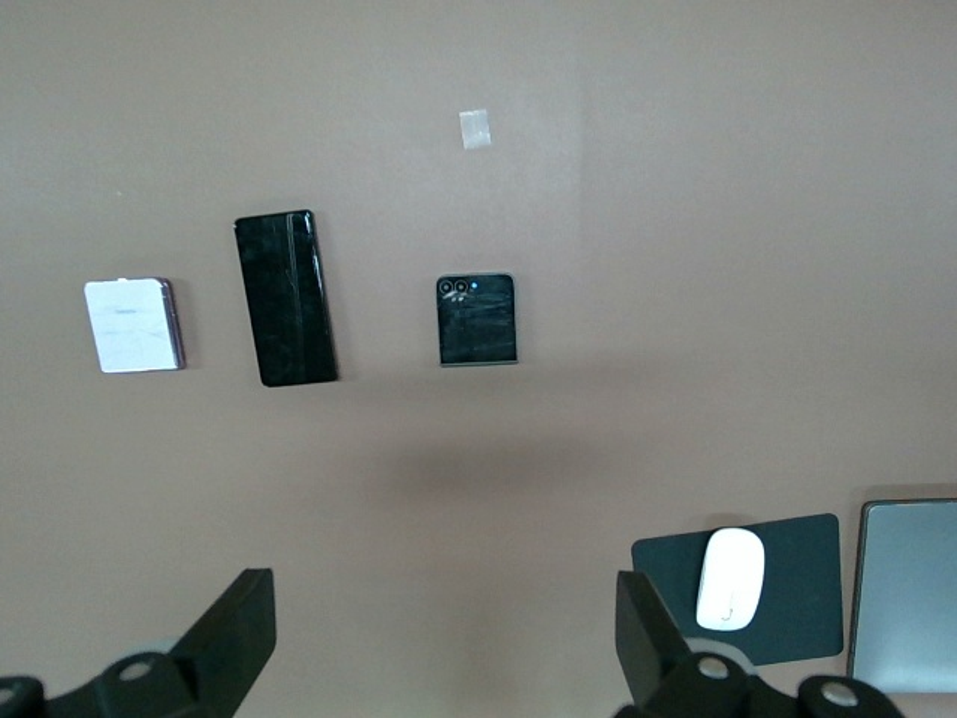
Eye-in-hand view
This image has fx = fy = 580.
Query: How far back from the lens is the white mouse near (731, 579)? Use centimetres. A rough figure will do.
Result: Depth: 56 centimetres.
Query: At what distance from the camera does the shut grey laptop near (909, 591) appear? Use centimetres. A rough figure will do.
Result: 57 centimetres or so.
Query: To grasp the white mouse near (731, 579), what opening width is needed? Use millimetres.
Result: About 57 millimetres.
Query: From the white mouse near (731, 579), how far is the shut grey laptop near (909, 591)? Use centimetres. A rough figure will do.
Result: Roughly 18 centimetres.
